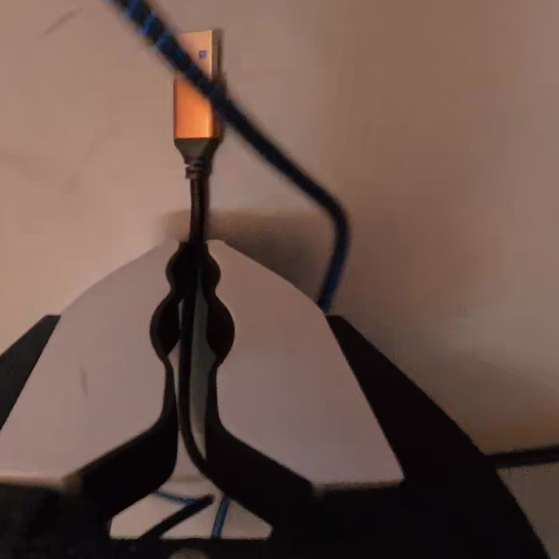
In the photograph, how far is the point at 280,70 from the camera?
0.433ft

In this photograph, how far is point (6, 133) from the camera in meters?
0.13

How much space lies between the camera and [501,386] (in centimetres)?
16.0

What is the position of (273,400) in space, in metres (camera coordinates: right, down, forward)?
(-0.002, 0.021, 0.077)

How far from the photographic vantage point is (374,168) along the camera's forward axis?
141mm

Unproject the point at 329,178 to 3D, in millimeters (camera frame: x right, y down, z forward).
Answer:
(14, -32, 141)

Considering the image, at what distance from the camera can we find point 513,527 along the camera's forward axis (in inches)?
2.56

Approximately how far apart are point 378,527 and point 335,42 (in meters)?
0.12

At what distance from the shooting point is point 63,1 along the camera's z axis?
123 mm

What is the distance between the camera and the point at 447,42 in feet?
0.44

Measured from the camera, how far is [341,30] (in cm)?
13.0

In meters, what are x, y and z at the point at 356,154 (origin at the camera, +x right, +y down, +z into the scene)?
(0.022, -0.039, 0.140)

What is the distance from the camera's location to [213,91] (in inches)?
4.99
